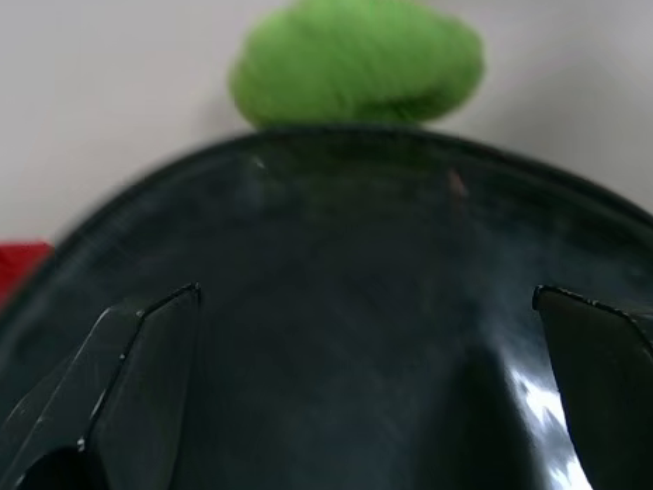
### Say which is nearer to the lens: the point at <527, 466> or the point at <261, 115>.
the point at <527, 466>

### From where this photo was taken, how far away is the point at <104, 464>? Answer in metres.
approximately 0.060 m

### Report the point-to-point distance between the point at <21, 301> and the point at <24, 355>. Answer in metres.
approximately 0.018 m

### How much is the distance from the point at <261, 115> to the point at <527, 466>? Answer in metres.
approximately 0.114 m

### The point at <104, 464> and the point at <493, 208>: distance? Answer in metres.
approximately 0.114 m

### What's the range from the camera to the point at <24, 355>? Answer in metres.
approximately 0.107 m

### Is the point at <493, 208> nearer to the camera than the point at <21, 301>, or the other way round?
the point at <21, 301>

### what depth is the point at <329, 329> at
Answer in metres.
approximately 0.120 m

